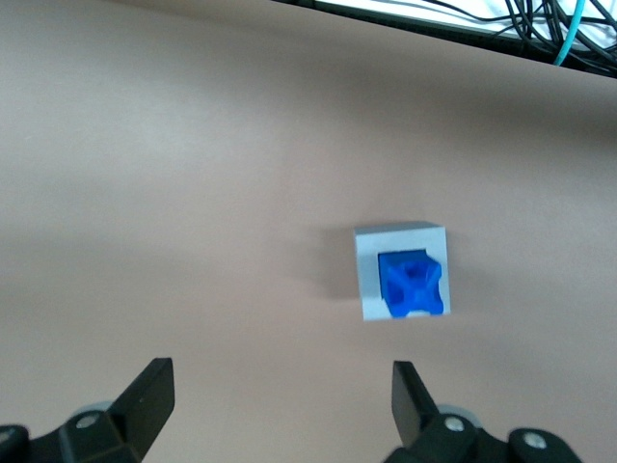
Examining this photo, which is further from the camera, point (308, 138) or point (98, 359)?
point (98, 359)

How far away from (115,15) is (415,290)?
18.79 inches

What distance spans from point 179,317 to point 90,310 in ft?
0.40

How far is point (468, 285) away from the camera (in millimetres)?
457

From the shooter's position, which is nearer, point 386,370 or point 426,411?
point 426,411

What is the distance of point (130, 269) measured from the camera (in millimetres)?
480

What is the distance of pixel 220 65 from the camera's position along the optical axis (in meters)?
0.45

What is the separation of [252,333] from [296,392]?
0.10m

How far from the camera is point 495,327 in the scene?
0.46 metres

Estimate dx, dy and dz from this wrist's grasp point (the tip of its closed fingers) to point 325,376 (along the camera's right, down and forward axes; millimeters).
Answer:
(26, 133, 322)

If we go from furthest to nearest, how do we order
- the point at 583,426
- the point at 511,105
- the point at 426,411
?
the point at 583,426 > the point at 511,105 > the point at 426,411

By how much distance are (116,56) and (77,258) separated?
0.26m

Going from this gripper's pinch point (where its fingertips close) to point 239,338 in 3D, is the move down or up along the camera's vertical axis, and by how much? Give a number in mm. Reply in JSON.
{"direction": "down", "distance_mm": 84}

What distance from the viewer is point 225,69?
0.45m

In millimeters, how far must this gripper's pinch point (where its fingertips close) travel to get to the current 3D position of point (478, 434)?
80

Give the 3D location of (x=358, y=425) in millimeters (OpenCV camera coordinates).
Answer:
(59, 252, 480)

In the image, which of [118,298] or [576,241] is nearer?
[576,241]

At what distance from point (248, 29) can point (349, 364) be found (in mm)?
432

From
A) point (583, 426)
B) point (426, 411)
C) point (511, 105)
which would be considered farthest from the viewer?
point (583, 426)

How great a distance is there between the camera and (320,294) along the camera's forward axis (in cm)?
46.8

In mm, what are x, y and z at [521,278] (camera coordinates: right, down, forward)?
(255, 57, 452)

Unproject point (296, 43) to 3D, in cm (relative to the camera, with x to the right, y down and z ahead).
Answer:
(-2.0, -22.5, 44.3)

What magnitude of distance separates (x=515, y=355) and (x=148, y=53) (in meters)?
0.59

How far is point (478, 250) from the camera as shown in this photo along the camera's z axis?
45.2cm

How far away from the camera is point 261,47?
44.5 cm

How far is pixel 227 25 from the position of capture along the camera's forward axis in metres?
0.45

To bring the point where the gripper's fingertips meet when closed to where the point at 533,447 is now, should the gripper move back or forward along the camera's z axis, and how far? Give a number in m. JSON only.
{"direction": "back", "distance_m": 0.066}
